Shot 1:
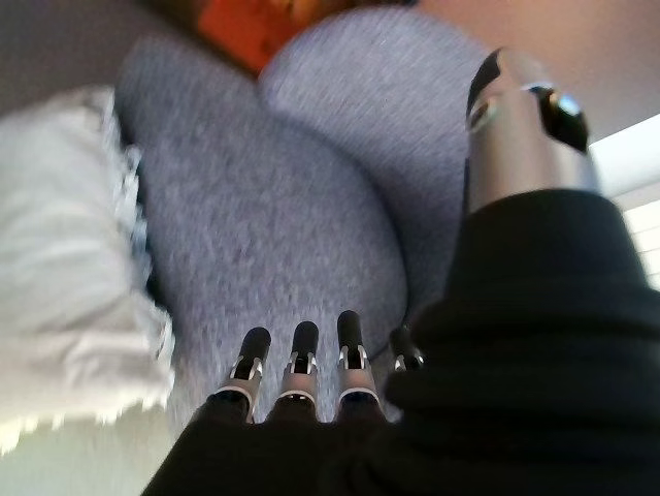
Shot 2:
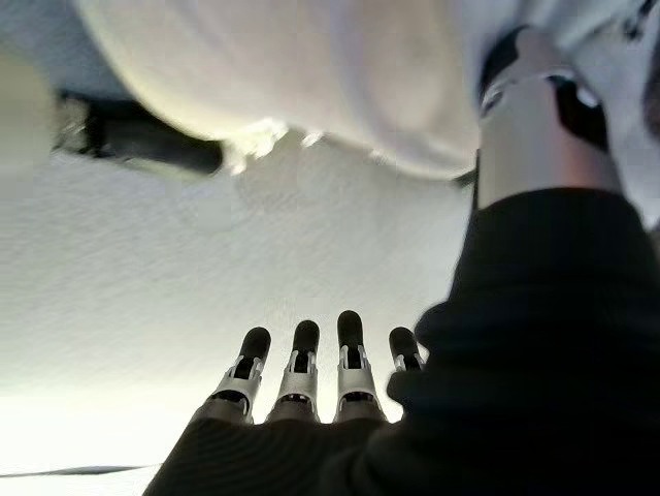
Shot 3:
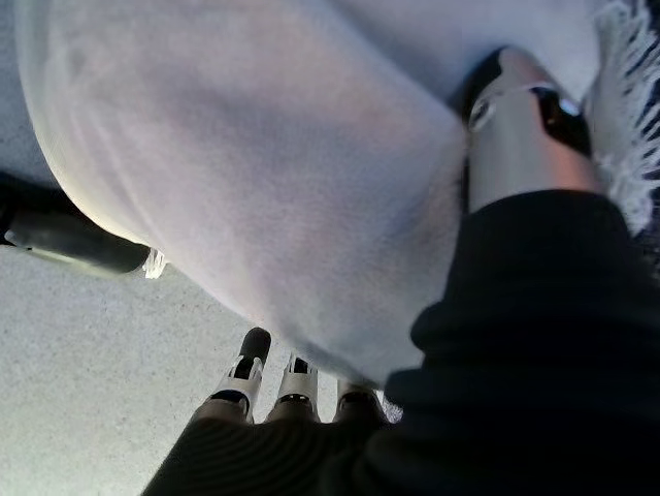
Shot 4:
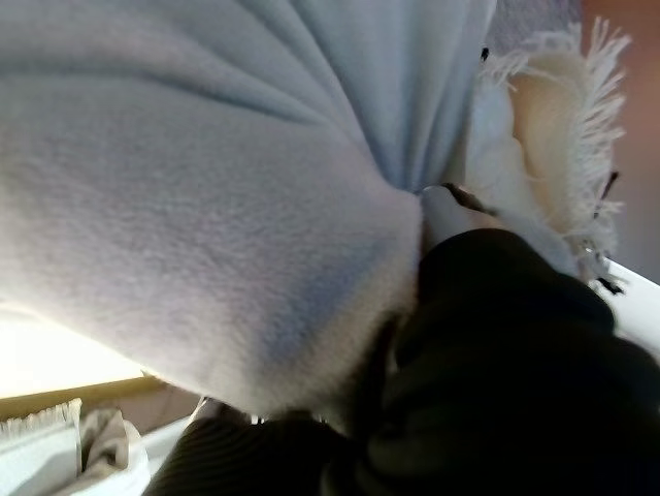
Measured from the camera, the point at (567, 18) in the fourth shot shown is 48.1 cm away.
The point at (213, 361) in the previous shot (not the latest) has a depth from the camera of 40.3 cm.
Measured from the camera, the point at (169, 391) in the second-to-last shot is 39.4 cm away.
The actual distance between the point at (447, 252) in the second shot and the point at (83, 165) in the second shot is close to 48.6 cm.
